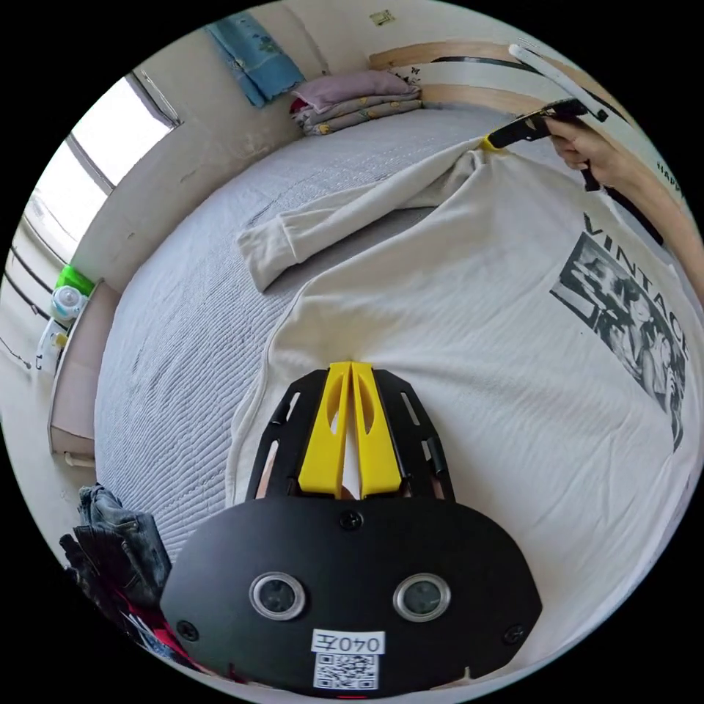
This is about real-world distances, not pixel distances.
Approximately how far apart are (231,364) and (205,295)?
7.05 inches

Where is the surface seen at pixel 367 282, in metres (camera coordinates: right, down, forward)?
(0.010, -0.068, 0.181)

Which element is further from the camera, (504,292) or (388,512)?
(504,292)

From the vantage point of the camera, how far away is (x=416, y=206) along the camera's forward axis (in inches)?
8.42

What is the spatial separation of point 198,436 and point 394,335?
234 mm

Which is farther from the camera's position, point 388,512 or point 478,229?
point 478,229

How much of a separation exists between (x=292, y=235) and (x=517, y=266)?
0.24 meters

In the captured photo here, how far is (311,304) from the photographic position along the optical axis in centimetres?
17.3

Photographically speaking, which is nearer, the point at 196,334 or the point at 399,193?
the point at 399,193

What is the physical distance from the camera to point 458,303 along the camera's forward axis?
15.0cm

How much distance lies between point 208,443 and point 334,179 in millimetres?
488

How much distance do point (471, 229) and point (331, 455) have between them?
22.9cm

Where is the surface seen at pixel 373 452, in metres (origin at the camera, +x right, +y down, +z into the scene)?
(0.006, 0.035, 0.072)

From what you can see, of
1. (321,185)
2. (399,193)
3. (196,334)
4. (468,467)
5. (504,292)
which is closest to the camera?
(468,467)

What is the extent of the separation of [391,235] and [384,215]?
0.151 feet

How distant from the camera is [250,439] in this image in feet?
0.52

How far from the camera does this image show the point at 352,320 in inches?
6.79

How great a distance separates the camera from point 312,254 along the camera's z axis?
215 mm

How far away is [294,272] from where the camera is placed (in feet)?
0.75

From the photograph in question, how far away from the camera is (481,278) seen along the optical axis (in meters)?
0.15

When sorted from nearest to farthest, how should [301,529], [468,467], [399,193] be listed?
[301,529], [468,467], [399,193]

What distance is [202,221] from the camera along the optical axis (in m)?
0.57

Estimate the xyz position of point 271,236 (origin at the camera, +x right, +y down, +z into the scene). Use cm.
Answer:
(-10.0, -14.3, 20.8)
